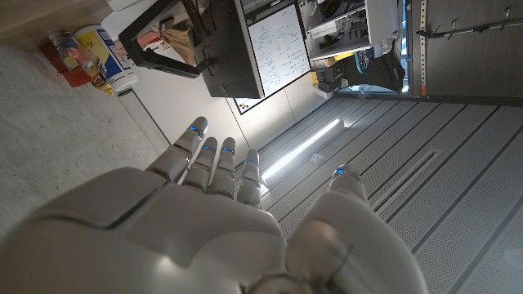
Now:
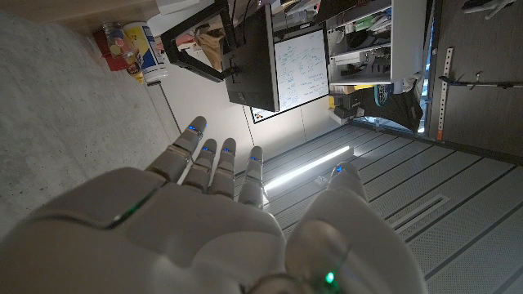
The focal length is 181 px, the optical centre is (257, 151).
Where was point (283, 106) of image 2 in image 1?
[268, 91]
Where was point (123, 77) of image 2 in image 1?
[90, 92]
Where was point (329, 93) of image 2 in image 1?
[311, 69]
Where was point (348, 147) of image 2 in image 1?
[338, 120]
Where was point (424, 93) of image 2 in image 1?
[404, 51]
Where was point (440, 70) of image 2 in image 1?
[416, 25]
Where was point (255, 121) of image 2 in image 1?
[241, 112]
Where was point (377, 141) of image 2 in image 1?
[364, 109]
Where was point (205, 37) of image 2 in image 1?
[172, 33]
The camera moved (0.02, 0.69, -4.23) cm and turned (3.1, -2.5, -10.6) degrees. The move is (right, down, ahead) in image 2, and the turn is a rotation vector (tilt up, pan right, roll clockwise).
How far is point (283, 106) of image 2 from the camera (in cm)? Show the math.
In image 1: (268, 91)
Lens distortion: small
Corrected for the turn = (268, 91) rotated by (-3.1, 2.5, 10.6) degrees = (286, 105)
Disparity in x = 286 - 283 = 3 px, too small to triangulate
Depth by eye ~ 240.4 cm
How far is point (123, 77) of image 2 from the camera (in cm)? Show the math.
In image 1: (90, 92)
Lens distortion: small, but non-square pixels can throw off triangulation
Depth by eye ~ 102.2 cm
